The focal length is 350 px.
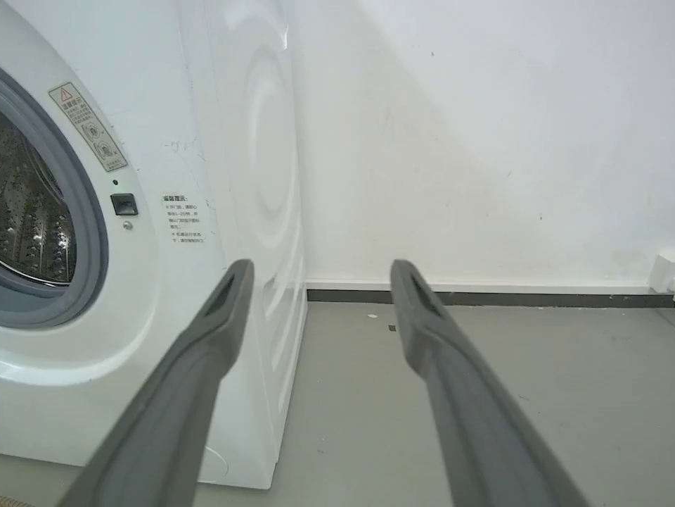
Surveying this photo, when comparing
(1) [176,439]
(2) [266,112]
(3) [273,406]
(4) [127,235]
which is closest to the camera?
(1) [176,439]

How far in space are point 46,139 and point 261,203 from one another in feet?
0.775

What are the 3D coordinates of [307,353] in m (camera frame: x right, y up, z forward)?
(-0.071, -0.231, 0.798)

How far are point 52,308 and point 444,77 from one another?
76.6 cm

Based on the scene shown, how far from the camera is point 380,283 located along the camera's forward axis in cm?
92.0

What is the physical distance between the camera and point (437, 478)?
1.806 ft

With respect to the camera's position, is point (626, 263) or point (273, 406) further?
point (626, 263)

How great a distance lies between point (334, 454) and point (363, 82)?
71.0 cm

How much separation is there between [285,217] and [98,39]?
1.333ft

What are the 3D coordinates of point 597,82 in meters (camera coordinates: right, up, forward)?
(0.516, 0.341, 0.699)

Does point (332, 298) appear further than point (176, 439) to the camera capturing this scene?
Yes

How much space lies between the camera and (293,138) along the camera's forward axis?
0.708m

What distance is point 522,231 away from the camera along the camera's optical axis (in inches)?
33.21

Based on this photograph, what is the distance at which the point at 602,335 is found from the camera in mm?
837

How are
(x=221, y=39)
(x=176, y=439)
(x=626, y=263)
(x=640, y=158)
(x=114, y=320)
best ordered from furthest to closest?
(x=626, y=263)
(x=640, y=158)
(x=114, y=320)
(x=221, y=39)
(x=176, y=439)

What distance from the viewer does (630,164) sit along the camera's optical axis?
770mm

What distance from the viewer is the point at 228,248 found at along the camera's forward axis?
1.087 feet

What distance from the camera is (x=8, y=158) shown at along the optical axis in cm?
51.3

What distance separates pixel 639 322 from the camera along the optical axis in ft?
2.873

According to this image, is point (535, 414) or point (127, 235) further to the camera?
point (535, 414)

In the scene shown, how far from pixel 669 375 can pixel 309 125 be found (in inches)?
36.40

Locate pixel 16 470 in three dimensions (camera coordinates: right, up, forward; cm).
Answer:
(-56.5, -38.3, 54.9)

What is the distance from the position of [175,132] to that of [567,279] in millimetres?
964
